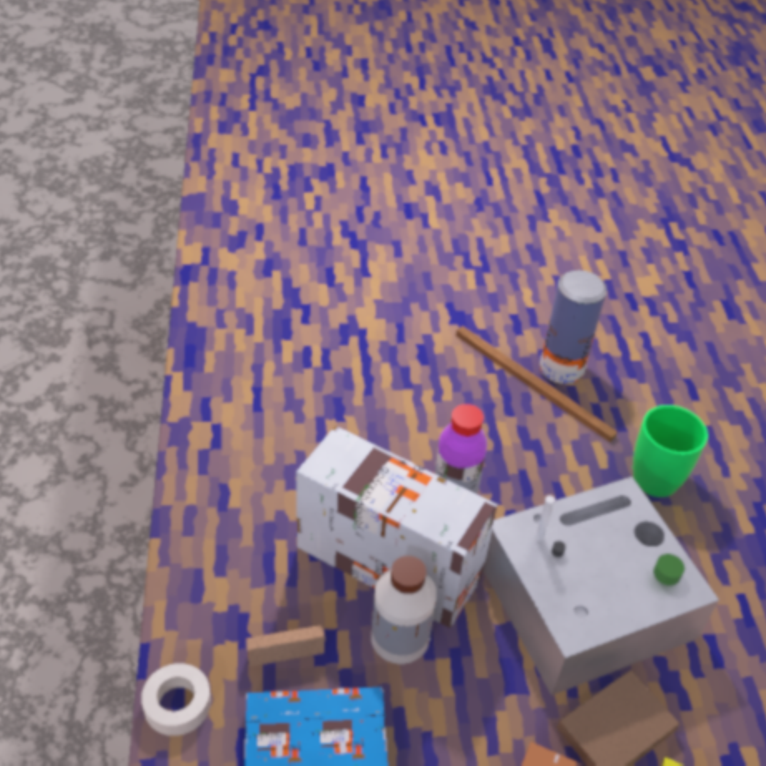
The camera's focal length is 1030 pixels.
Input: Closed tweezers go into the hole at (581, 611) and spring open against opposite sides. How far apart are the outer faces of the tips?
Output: 1.2 cm
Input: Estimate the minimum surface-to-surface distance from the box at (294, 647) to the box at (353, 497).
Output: 7.4 cm
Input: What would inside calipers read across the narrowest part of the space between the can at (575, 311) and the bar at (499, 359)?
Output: 1.2 cm
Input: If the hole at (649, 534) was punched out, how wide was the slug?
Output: 2.9 cm
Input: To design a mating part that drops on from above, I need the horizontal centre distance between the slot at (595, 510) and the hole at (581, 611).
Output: 11.5 cm
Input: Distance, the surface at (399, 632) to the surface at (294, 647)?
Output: 9.7 cm
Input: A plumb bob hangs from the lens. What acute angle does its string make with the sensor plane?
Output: 46 deg
